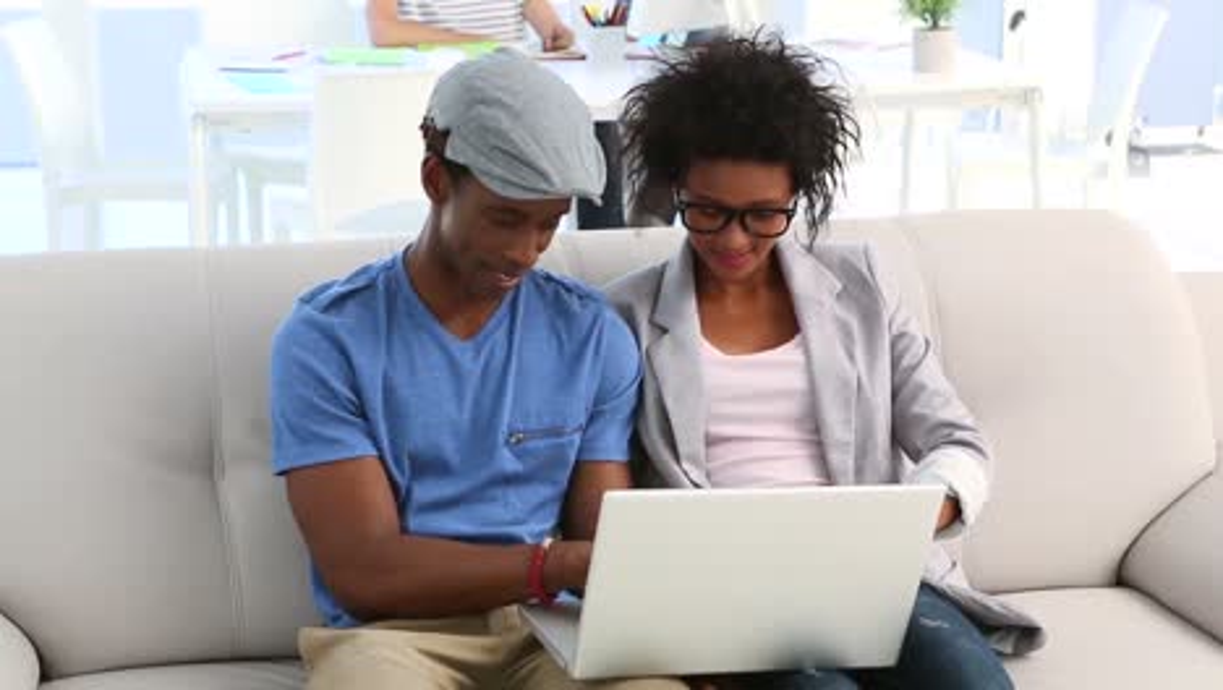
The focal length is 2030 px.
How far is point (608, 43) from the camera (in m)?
4.305
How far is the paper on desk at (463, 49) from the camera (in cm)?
443.8
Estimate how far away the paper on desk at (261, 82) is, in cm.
411.7
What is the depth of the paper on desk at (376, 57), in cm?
423.0
